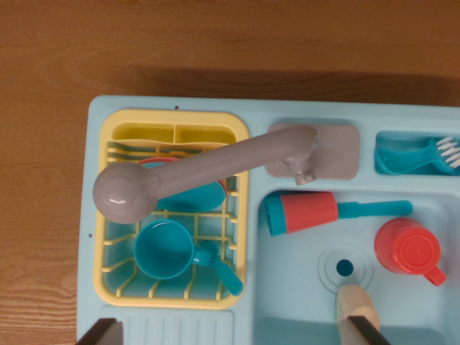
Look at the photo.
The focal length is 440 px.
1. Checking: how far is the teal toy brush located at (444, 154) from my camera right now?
16.3 inches
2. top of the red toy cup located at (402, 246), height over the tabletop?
3.3 inches
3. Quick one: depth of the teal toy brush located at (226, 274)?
15.9 inches
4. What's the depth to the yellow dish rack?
17.3 inches
